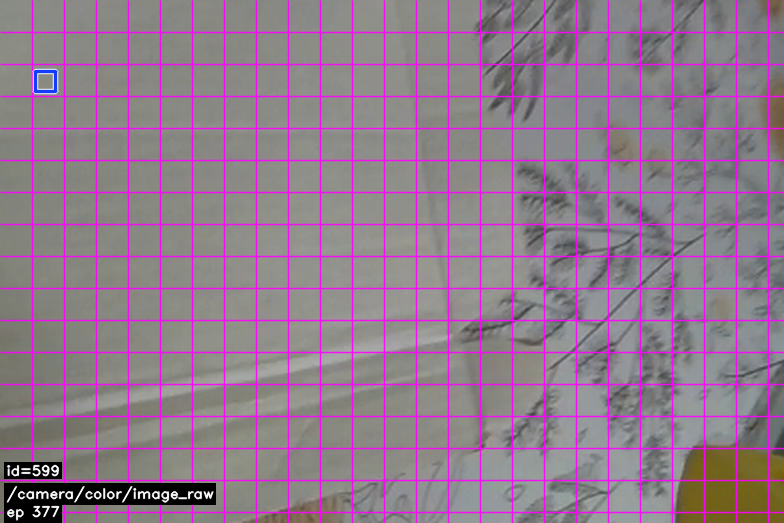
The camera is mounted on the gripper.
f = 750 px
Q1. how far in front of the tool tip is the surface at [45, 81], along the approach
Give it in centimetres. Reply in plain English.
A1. 7.8cm in the pointing direction.

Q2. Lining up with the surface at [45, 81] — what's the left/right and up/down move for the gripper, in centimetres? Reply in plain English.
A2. It needs 5.0cm left and 3.1cm up.

